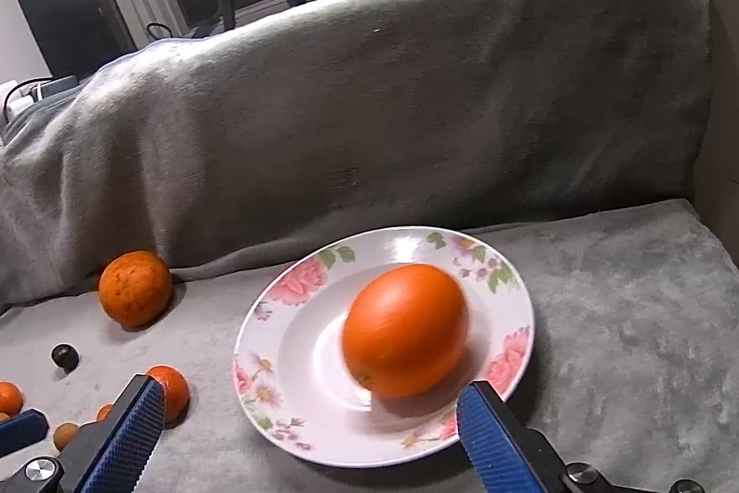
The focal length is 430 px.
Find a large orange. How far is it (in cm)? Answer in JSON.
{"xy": [406, 323], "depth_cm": 18.9}
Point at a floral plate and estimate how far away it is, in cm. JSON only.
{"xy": [298, 393], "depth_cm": 24.5}
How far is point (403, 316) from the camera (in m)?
0.190
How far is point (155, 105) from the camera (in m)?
0.309
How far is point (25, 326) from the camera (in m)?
0.454
